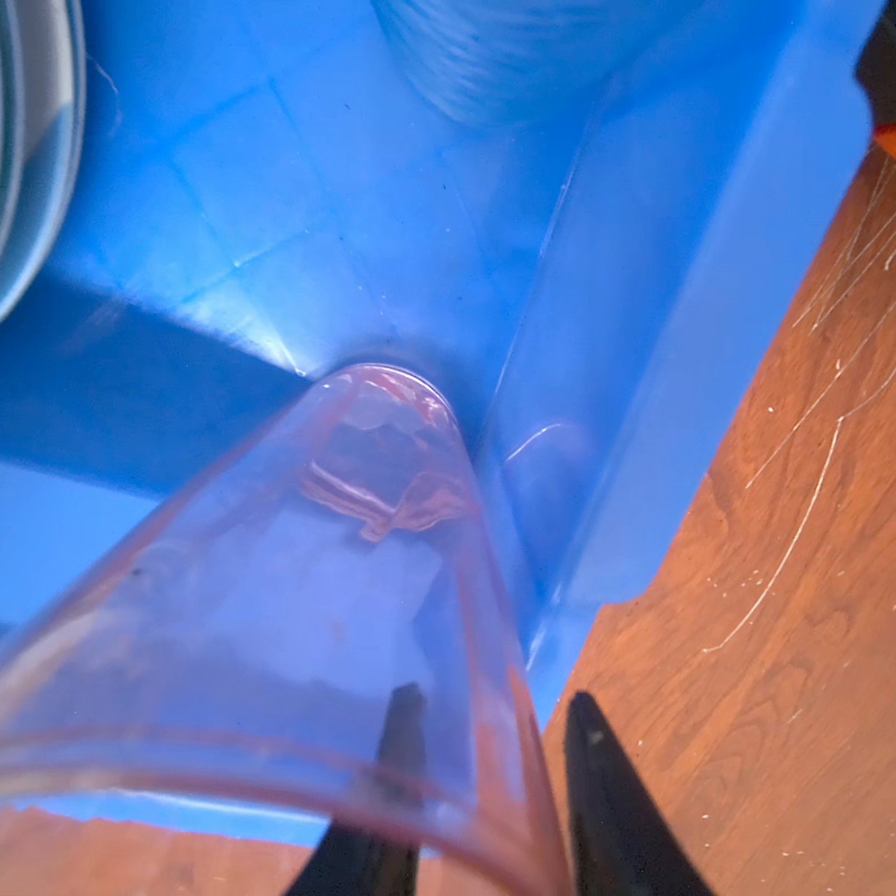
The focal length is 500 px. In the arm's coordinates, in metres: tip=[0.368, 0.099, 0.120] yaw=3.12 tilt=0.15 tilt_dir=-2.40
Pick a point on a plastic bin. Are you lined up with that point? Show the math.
Plastic bin: pixel (397, 219)
Going straight down, the gripper lands at: (459, 474)
Offset right in the picture ≈ -0.018 m
Offset up in the picture ≈ 0.085 m
Picture right, in the arm's axes = (cos(yaw), sin(yaw)) = (cos(3.12), sin(3.12)) = (-1.000, 0.022)
Picture up, in the arm's axes = (-sin(yaw), cos(yaw)) = (-0.022, -1.000)
Move = offset right * picture right + offset up * picture up = -0.018 * (-1.000, 0.022) + 0.085 * (-0.022, -1.000) = (0.016, -0.085) m
New position = tip + move = (0.368, 0.099) + (0.016, -0.085) = (0.384, 0.014) m
Distance to move = sqrt(0.016^2 + (-0.085)^2) = 0.086 m
Lined up (within 0.02 m)? 0.086 >= 0.02, so no
